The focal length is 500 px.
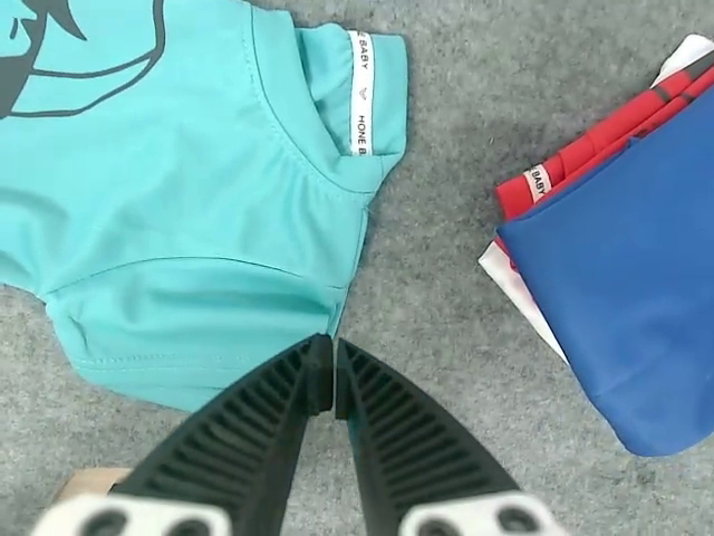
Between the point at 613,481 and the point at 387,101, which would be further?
the point at 613,481

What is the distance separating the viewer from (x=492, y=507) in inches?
2.96

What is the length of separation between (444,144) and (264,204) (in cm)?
9.9

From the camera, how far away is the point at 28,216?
229mm

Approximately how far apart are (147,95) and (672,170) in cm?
24.2

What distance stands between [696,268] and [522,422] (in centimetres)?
12.5

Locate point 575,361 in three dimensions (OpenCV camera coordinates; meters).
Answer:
(0.099, 0.044, 0.242)

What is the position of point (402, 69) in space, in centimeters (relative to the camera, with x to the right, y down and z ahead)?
(1.6, -9.5, 24.2)

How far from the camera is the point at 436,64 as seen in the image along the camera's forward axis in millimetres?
258

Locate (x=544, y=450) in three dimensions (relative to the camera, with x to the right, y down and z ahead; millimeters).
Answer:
(106, 108, 301)

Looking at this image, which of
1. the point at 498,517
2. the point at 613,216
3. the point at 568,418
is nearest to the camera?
the point at 498,517

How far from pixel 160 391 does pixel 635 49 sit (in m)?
0.310

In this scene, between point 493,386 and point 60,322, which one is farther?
point 493,386

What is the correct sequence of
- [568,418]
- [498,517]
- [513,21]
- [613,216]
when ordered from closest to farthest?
[498,517] → [613,216] → [513,21] → [568,418]

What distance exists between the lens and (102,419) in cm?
26.0

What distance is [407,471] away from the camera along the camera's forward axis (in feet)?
0.284

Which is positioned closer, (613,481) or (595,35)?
(595,35)

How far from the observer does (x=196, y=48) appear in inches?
9.00

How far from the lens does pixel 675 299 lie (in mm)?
237

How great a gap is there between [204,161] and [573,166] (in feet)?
0.591

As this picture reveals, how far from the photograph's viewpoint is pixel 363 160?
0.238 metres

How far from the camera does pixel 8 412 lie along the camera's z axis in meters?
0.253

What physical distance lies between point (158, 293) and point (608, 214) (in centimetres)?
21.4
